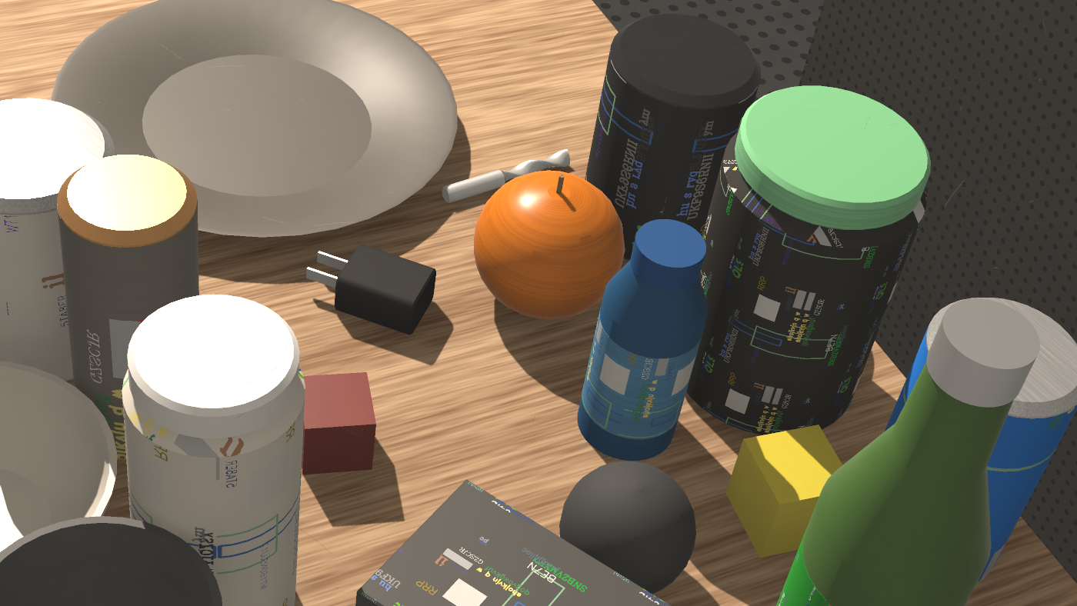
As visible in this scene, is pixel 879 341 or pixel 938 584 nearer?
pixel 938 584

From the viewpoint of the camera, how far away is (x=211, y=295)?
58.6cm

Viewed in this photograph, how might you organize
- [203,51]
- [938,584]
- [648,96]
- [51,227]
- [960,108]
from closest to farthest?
1. [938,584]
2. [51,227]
3. [648,96]
4. [203,51]
5. [960,108]

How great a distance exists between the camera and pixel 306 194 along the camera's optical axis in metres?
0.85

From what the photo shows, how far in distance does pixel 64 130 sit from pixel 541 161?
0.28m

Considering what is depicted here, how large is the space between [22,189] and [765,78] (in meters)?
1.67

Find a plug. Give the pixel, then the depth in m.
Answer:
(379,287), 0.782 m

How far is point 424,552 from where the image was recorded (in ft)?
2.00

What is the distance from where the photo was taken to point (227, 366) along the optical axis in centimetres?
56.3

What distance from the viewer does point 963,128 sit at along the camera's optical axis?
1179 mm

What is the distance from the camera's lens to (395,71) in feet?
3.02

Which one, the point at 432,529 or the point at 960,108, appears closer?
the point at 432,529

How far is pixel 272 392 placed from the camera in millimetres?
558

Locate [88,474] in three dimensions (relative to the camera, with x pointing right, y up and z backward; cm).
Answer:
(-18.5, -7.1, -68.3)

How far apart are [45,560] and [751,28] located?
6.079ft

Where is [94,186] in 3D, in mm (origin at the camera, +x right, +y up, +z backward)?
(-172, 45, -641)

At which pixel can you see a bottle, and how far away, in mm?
[921, 477], 529 mm

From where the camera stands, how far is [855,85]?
1.28 meters

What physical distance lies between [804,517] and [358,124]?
13.30 inches
